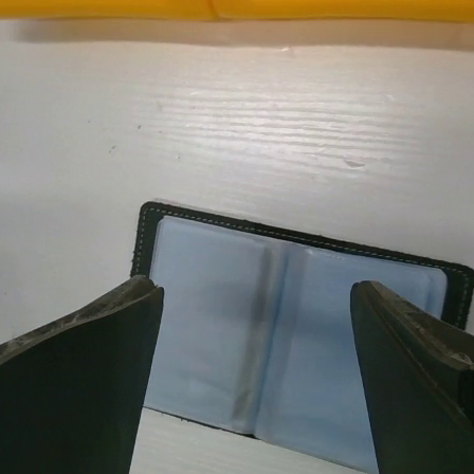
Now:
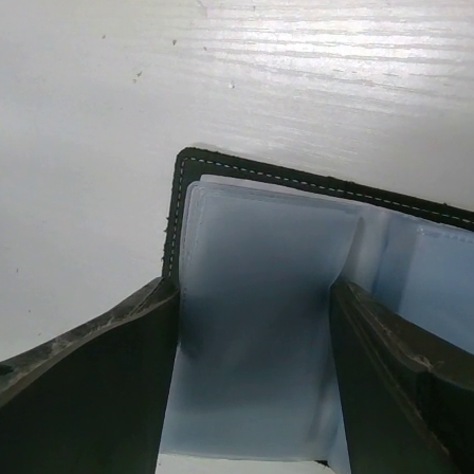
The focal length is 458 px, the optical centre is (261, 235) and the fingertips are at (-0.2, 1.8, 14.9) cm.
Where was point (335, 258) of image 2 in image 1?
[254, 274]
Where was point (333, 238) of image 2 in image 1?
[251, 261]
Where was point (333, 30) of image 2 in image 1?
[244, 123]
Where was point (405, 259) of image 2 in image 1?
[300, 273]
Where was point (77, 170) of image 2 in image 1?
[63, 217]
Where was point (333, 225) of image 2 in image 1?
[250, 252]
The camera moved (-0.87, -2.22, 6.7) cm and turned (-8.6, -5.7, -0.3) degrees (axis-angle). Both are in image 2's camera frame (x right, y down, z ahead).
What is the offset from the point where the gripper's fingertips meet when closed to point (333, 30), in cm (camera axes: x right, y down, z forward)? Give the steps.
Match in image 1: (244, 123)
Lens distortion: small
Without the rotation = (244, 123) rotated by (8.6, 5.7, 0.3) degrees = (291, 47)
Disparity in x = 291 - 333 = -42 px
Pixels from centre = 291 - 261 = 30 px
Depth = (focal length × move right - pixels from centre × move ahead) / disparity = (458 × (-0.87) - 30 × 6.7) / (-42) = (-398.46 - 201) / (-42) = -599.46 / (-42) = 14.3 cm
Right of the camera = (x - centre x) × depth / focal length = (333 - 261) × 14.3 / 458 = 2.2 cm
Down from the camera = (y - centre y) × depth / focal length = (30 - 235) × 14.3 / 458 = -6.4 cm
Offset = (right, down, depth) - fingertips = (2.2, -6.4, 14.3) - (-0.2, 1.8, 14.9) = (2.4, -8.2, -0.6) cm
Between the fingers? no
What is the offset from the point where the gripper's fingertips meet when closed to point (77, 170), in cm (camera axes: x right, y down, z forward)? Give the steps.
Match in image 1: (63, 217)
Lens distortion: small
Without the rotation = (63, 217) rotated by (8.6, 5.7, 0.3) degrees = (112, 148)
Disparity in x = 112 - 77 = 35 px
Pixels from centre = 112 - 261 = -149 px
Depth = (focal length × move right - pixels from centre × move ahead) / disparity = (458 × (-0.87) - (-149) × 6.7) / 35 = (-398.46 - (-998.3)) / 35 = 599.84 / 35 = 17.1 cm
Right of the camera = (x - centre x) × depth / focal length = (77 - 261) × 17.1 / 458 = -6.9 cm
Down from the camera = (y - centre y) × depth / focal length = (170 - 235) × 17.1 / 458 = -2.4 cm
Offset = (right, down, depth) - fingertips = (-6.9, -2.4, 17.1) - (-0.2, 1.8, 14.9) = (-6.7, -4.2, 2.2) cm
Between the fingers? no
